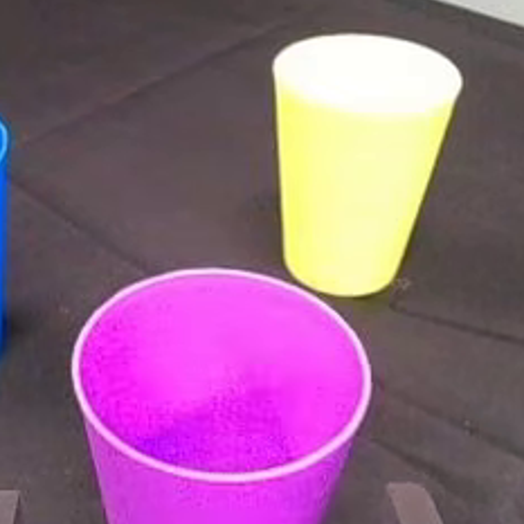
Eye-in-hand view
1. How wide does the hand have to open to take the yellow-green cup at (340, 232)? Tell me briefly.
Maybe 2.1 in.
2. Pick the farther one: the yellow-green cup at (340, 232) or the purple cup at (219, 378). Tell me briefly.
It would be the yellow-green cup.
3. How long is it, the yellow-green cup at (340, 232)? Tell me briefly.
Roughly 3.8 in at its longest.
